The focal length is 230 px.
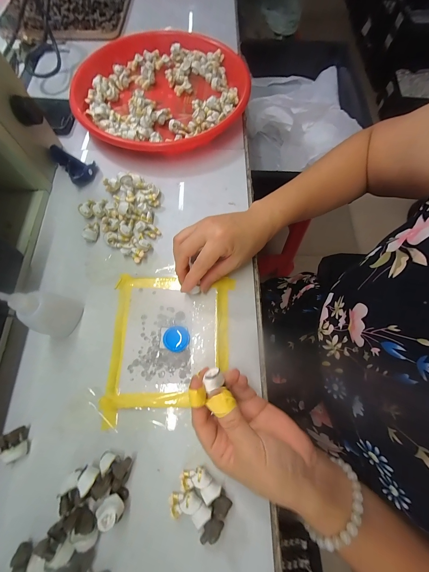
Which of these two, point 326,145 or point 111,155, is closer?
point 111,155

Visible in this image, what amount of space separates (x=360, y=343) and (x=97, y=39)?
730 mm

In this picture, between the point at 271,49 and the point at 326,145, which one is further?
the point at 271,49

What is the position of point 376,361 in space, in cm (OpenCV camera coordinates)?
(15.0, 7.0, 21.4)

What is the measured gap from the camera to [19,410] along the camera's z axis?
0.242 m

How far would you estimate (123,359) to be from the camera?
0.862ft

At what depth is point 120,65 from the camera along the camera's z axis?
1.401 feet

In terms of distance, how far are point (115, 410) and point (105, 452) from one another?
36mm

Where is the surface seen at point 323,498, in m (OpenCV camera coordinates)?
(0.084, 0.163, 0.178)

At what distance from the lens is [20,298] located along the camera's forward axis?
0.689 ft

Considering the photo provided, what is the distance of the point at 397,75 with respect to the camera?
150.3cm

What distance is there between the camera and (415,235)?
193 mm

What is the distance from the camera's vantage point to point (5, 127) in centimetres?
27.8

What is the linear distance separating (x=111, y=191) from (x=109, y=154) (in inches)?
3.47

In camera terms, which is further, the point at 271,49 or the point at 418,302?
the point at 271,49

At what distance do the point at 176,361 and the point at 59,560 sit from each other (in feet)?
0.599

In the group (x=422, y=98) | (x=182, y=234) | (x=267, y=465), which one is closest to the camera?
(x=267, y=465)

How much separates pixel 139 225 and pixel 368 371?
1.015 feet

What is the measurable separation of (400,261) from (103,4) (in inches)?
30.97

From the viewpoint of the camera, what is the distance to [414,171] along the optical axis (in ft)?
0.760

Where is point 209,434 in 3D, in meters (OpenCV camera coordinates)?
(-0.004, 0.127, 0.199)

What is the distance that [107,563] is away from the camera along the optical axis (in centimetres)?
20.6

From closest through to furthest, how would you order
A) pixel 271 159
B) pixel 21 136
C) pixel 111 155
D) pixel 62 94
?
pixel 21 136, pixel 111 155, pixel 62 94, pixel 271 159
